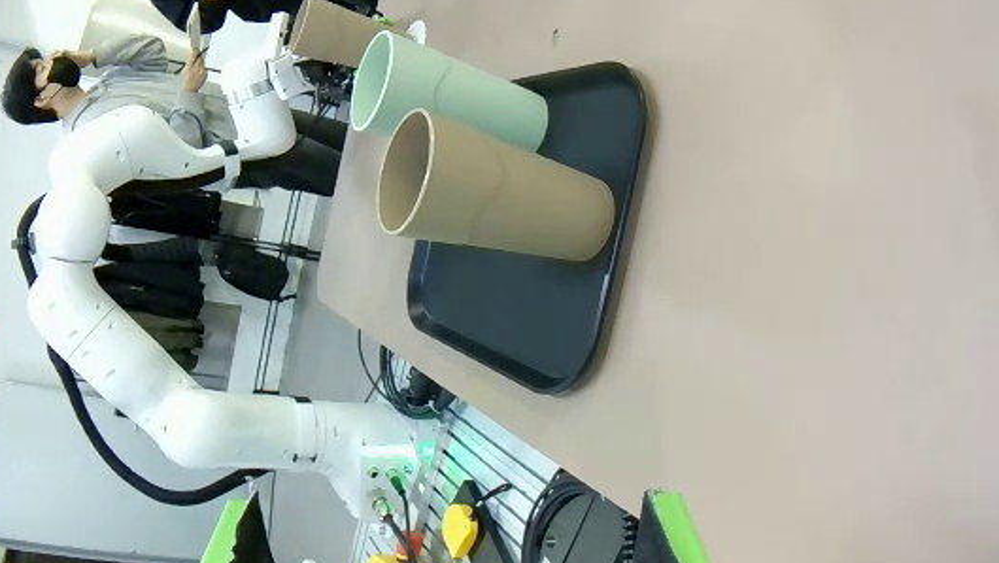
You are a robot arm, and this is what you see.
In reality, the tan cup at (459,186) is 7.1 cm wide.
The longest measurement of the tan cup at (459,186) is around 16.9 cm.
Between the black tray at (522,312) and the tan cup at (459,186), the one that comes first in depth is the tan cup.
